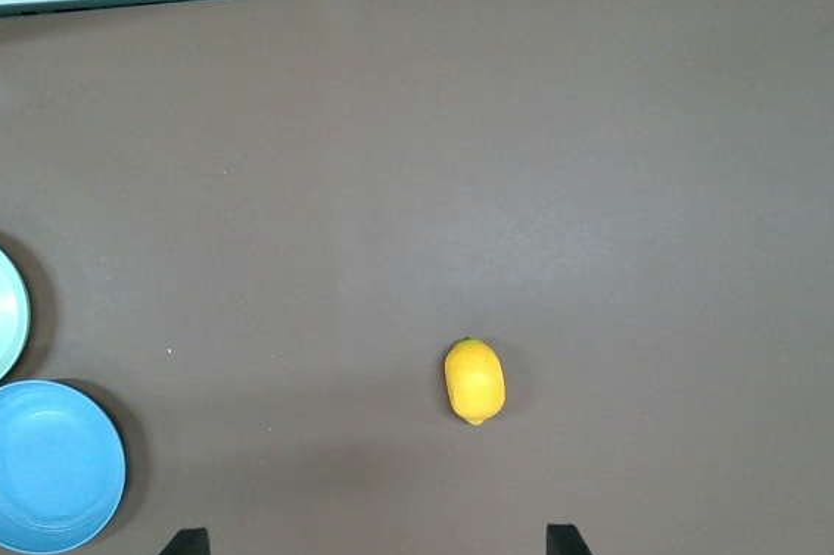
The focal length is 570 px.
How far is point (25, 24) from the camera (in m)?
0.636
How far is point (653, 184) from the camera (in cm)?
62.5
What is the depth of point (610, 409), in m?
0.640
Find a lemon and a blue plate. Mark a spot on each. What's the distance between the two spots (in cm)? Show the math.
Lemon: pixel (473, 364), depth ≈ 59.0 cm
Blue plate: pixel (37, 452), depth ≈ 64.9 cm
Gap in the image plane ≈ 50.6 cm
Depth gap = 64.9 - 59.0 = 5.9 cm
Total distance = sqrt(gap in the image plane^2 + depth gap^2) = sqrt(50.6^2 + 5.9^2) = 50.9 cm
